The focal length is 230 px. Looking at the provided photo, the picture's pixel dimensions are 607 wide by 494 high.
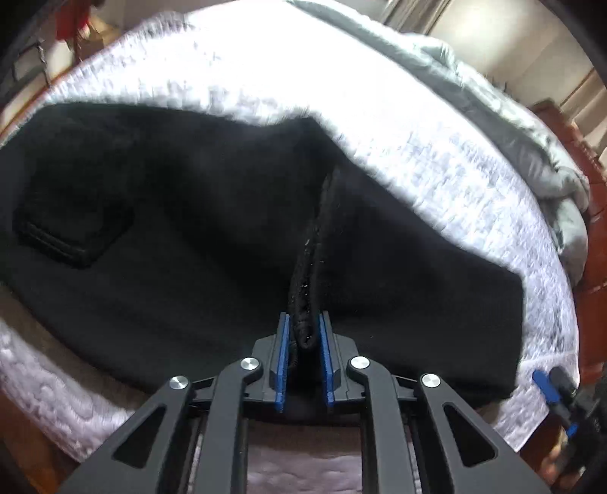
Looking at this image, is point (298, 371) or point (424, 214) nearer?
point (298, 371)

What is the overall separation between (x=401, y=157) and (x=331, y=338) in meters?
0.257

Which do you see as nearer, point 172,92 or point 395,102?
point 172,92

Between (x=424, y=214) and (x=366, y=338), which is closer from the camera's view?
(x=366, y=338)

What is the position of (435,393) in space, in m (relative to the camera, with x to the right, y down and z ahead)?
(0.041, 0.042, 0.055)

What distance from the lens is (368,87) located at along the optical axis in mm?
365

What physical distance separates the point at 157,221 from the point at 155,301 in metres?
0.047

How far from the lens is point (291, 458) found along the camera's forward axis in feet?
0.339

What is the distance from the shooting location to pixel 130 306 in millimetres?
100

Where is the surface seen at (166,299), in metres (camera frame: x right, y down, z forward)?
(-0.074, 0.022, 0.109)

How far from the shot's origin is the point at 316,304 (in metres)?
0.124

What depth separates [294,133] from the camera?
0.155 meters

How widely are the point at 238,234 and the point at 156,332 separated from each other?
72mm

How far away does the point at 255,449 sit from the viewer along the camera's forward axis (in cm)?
10.0

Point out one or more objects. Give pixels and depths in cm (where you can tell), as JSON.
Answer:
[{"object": "black pants", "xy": [197, 243], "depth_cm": 12.2}, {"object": "grey duvet", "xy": [531, 152]}]

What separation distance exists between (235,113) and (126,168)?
0.130 metres

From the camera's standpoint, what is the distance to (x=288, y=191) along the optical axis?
0.142m

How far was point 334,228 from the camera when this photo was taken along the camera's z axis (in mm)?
139
